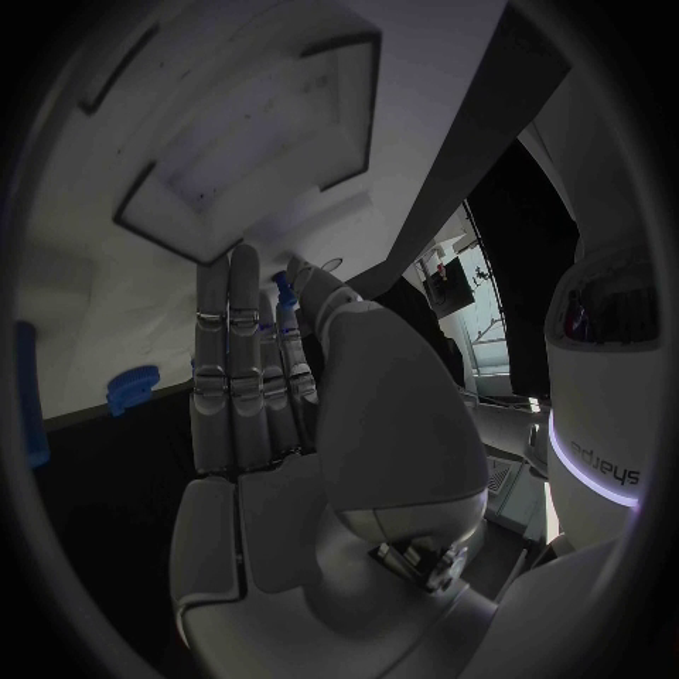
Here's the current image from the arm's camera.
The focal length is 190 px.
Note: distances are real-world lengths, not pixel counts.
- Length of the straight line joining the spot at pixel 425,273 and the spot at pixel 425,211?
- 144.7 cm.
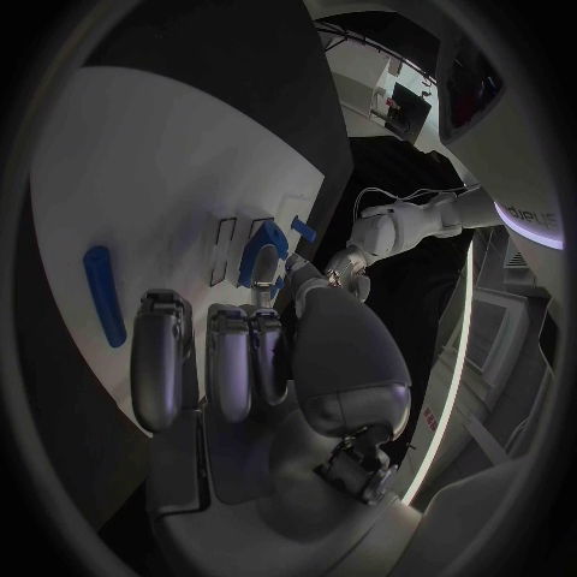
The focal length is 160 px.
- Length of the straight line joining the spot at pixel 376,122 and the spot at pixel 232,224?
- 165.0 cm.
